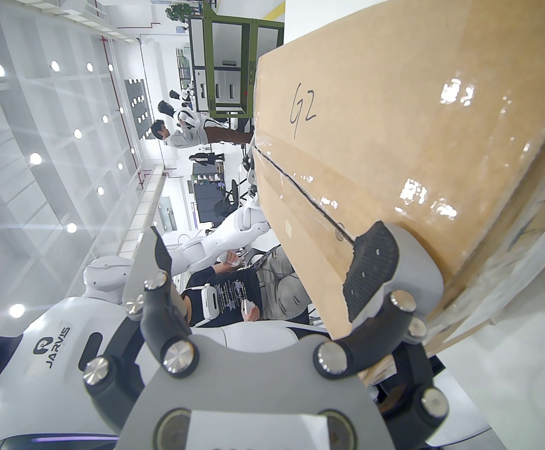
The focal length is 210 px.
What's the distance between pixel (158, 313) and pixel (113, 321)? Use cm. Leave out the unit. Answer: 47.0
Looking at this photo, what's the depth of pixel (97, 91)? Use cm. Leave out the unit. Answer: 497.6
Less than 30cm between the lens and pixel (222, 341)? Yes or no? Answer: no
